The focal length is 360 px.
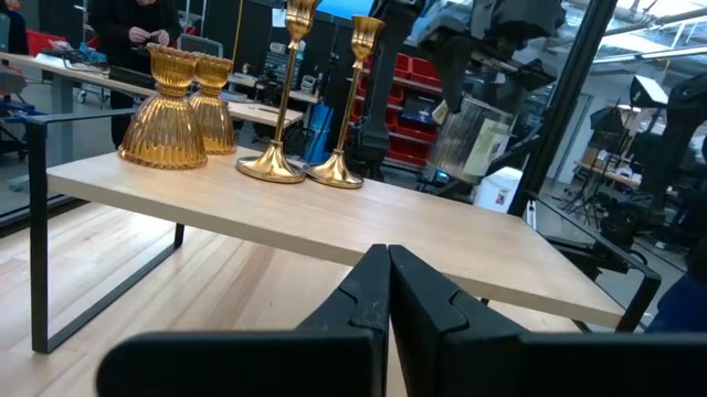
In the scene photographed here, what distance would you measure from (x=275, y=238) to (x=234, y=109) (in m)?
2.07

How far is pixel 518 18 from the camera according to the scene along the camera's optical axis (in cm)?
39.3

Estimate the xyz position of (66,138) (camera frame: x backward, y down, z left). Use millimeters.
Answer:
(-2540, -457, 2081)

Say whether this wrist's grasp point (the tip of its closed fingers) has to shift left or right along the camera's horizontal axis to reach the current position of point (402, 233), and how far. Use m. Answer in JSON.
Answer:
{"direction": "right", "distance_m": 0.027}

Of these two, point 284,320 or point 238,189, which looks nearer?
point 238,189

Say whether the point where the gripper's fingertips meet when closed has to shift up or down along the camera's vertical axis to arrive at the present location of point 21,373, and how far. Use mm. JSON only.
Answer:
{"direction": "down", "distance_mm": 103}

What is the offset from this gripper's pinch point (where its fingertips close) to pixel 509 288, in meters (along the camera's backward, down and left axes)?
(-0.129, 0.039, -0.093)

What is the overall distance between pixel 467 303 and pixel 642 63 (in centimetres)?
559.3

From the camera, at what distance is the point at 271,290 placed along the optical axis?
417mm

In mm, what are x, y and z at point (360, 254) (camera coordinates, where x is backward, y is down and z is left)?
(-234, 34, -3)

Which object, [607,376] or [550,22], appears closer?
[607,376]

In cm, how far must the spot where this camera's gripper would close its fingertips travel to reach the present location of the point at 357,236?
14.8

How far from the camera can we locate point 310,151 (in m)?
4.69

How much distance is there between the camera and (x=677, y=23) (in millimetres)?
3935

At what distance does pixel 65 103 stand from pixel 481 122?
9.402 ft

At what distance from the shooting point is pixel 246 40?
15.672 feet

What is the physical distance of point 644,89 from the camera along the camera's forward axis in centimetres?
417.5

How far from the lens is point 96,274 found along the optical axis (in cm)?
37.1

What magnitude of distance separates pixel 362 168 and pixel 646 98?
497.0 centimetres

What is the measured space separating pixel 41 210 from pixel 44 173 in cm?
2.6

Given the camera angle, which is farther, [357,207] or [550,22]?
[550,22]

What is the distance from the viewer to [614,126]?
14.433 feet

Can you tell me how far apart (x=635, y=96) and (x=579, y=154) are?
882 mm

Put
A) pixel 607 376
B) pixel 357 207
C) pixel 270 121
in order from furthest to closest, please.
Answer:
pixel 270 121 → pixel 357 207 → pixel 607 376

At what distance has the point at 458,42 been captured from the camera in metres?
0.41

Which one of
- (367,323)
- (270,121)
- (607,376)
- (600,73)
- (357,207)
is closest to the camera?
(607,376)

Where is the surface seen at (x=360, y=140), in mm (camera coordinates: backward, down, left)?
(-701, -120, -8)
